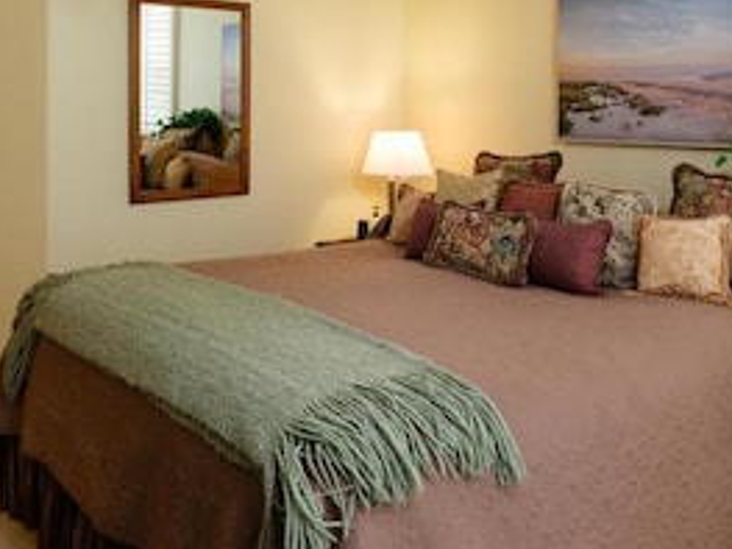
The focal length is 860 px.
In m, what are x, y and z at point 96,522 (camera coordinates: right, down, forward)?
(-0.71, 0.64, 2.34)

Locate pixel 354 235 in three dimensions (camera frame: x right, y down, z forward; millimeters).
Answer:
(-75, -247, 5120)

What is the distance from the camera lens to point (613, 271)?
10.3 ft

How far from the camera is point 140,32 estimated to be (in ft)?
13.2

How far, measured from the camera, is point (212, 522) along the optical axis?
6.16 feet

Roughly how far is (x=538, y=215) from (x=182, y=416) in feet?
6.38

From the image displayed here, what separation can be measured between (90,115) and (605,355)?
268 centimetres

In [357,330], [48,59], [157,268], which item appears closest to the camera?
[357,330]

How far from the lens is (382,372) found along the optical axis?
6.56 ft

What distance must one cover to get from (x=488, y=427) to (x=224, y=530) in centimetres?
58

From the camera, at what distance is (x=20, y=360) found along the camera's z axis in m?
2.89

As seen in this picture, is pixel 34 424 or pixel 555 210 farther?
pixel 555 210

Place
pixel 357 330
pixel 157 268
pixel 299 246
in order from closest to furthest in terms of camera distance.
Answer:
pixel 357 330 < pixel 157 268 < pixel 299 246

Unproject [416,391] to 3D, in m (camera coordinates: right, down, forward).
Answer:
(0.10, 0.24, 1.90)

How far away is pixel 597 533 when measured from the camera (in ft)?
6.74

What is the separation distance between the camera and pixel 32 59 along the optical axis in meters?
3.79

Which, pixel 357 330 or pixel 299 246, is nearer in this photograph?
pixel 357 330

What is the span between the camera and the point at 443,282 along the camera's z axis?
322 centimetres

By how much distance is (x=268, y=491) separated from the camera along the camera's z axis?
5.51 ft

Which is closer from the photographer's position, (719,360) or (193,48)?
(719,360)

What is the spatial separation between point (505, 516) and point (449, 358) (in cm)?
49

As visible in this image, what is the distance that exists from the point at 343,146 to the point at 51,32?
1820 mm

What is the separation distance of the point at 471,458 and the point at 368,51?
3603mm
